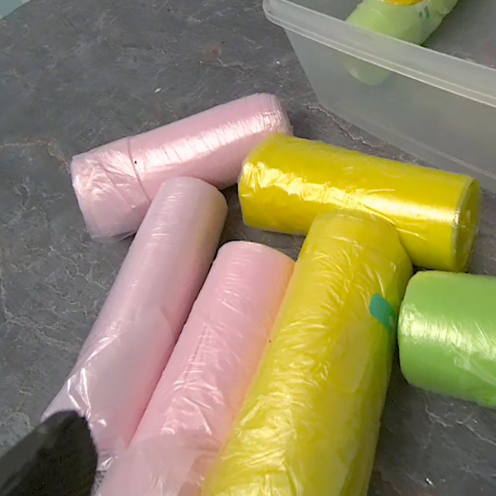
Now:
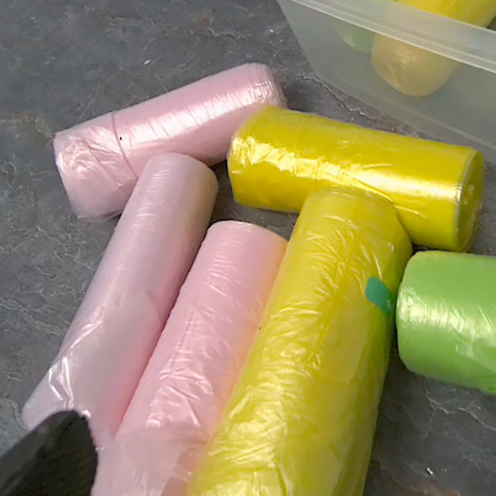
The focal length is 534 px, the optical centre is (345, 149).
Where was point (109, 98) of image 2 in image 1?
[120, 123]
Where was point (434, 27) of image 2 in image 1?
[434, 63]
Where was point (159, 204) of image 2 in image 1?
[173, 224]
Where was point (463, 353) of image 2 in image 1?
[461, 366]
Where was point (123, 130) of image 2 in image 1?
[138, 154]
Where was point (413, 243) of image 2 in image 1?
[413, 263]
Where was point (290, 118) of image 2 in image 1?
[297, 145]
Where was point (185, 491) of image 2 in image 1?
[199, 494]
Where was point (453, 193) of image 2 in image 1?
[451, 217]
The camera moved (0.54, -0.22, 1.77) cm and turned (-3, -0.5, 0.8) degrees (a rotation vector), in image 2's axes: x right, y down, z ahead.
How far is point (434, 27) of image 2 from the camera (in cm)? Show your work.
Same point in image 1: (434, 63)
Lens distortion: small, but non-square pixels can throw off triangulation
Estimated depth ≈ 24.1 cm
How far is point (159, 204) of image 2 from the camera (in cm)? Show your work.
Same point in image 1: (173, 224)
Lens distortion: small
Without the rotation = (173, 224) rotated by (3, 0.5, -0.8) degrees = (180, 198)
Disparity in x = 180 - 159 = 21 px
Pixels from centre = 180 - 345 = -165 px
Depth = (focal length · move right - pixels from centre · move ahead) / disparity = (534 · 0.54 - (-165) · 1.77) / 21 = (288.36 - (-292.05)) / 21 = 580.41 / 21 = 27.6 cm
